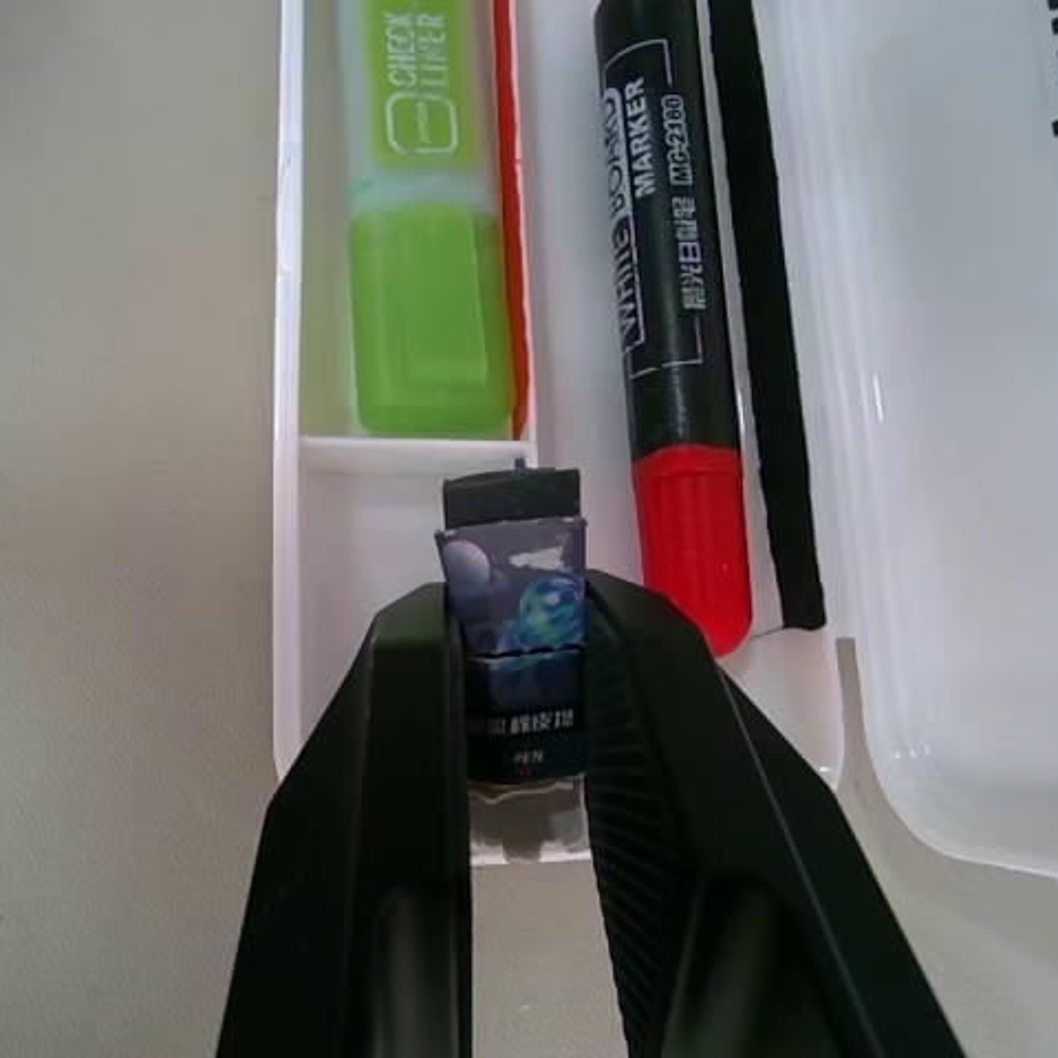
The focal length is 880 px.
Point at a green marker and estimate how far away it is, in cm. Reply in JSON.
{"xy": [428, 219], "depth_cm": 14.2}
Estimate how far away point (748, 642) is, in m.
0.147
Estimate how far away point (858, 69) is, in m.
0.146
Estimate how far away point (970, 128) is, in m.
0.128
